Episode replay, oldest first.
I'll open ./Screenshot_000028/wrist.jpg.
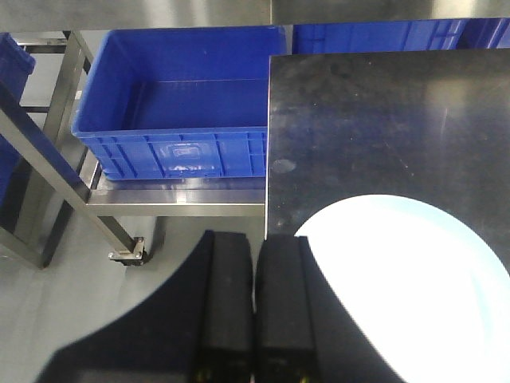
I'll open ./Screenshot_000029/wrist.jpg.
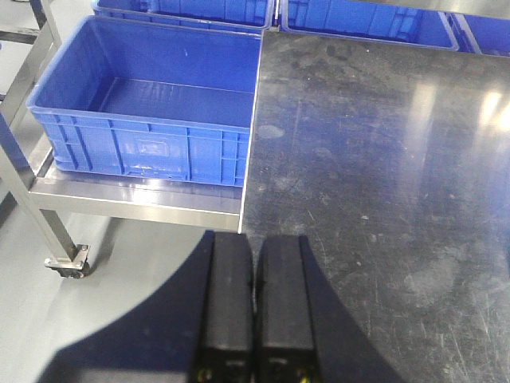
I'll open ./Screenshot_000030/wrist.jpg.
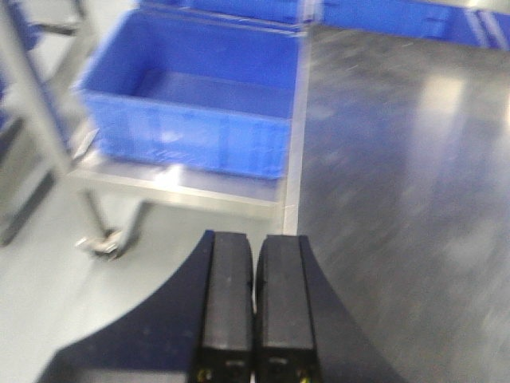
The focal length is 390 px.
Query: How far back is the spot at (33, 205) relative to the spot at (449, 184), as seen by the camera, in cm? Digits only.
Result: 93.8
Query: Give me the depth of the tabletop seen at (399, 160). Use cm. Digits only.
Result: 35.0
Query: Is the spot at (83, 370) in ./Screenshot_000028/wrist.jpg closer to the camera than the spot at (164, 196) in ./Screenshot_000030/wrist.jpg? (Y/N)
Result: Y.
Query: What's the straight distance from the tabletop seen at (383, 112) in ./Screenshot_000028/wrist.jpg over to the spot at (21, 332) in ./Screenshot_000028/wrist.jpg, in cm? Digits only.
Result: 119.3
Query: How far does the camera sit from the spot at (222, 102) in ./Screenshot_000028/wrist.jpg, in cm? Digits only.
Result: 101.7
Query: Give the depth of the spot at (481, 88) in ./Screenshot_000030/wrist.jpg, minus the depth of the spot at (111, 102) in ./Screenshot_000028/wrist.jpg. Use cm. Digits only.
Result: -51.1
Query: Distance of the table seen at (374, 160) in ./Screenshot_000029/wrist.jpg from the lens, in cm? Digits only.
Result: 34.5
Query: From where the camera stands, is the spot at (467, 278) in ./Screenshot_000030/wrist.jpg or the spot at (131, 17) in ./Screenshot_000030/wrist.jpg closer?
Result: spot at (467, 278) in ./Screenshot_000030/wrist.jpg
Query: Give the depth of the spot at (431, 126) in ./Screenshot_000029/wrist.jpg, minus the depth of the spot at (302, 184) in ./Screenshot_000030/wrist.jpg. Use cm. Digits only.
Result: 5.3
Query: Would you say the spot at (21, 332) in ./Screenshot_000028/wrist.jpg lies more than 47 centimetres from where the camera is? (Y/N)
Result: Y.
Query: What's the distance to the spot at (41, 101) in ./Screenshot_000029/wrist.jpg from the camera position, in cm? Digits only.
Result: 73.0
